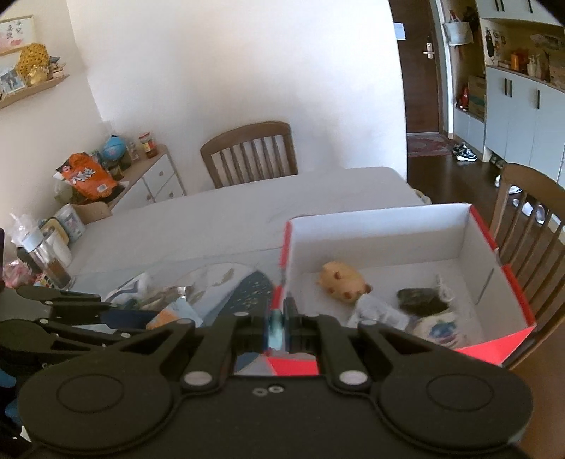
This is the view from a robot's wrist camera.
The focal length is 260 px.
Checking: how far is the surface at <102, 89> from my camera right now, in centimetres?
105.8 centimetres
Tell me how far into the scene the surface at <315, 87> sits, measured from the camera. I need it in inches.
43.0 inches
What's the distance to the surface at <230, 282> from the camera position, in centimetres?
45.9 centimetres
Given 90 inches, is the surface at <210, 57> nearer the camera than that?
yes
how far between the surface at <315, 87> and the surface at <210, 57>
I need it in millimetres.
529 millimetres
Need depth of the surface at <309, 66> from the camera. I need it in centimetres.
102.5 centimetres
